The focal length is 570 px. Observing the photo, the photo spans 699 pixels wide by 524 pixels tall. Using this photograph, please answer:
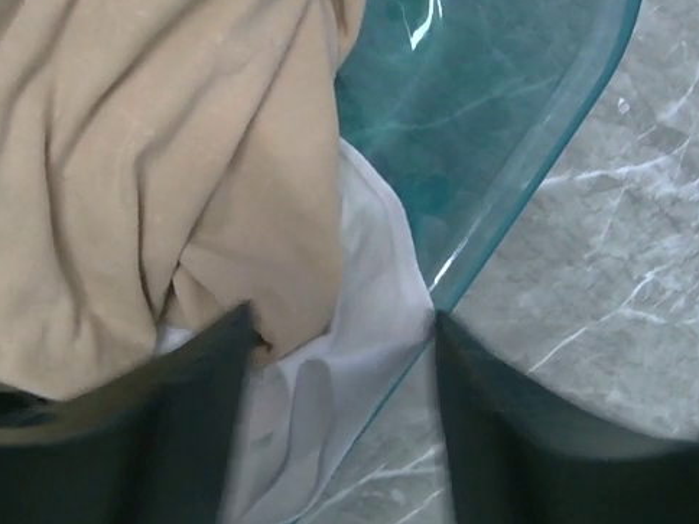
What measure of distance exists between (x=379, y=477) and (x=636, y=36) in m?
0.24

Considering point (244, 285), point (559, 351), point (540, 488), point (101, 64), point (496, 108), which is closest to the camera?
point (540, 488)

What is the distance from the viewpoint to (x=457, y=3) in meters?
0.24

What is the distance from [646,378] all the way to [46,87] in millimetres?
293

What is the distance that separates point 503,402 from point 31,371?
13.6 cm

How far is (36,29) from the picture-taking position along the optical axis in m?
0.14

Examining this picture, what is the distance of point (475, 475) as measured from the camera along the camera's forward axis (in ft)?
0.31

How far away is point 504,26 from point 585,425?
21.8cm

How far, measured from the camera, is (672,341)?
11.41 inches

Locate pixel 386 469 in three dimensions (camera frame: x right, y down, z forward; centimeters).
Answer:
(1.7, 9.6, 26.2)

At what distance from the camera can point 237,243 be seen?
0.578ft

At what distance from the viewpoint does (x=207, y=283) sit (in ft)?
0.56

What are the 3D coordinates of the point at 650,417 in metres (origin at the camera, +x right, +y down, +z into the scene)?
(0.158, 0.082, 0.293)

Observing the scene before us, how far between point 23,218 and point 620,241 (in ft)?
0.83

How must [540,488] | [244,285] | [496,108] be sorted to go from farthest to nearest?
[496,108] > [244,285] > [540,488]

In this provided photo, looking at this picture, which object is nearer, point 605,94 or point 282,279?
point 282,279

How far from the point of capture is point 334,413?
0.15m

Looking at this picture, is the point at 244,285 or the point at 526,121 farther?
the point at 526,121

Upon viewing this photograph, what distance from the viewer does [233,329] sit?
0.438 feet

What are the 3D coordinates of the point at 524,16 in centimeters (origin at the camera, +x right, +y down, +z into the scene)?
(7.9, -11.1, 25.0)

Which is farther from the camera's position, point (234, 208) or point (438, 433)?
point (438, 433)

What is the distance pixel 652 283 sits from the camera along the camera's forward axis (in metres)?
0.28

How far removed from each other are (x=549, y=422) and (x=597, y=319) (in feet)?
0.74
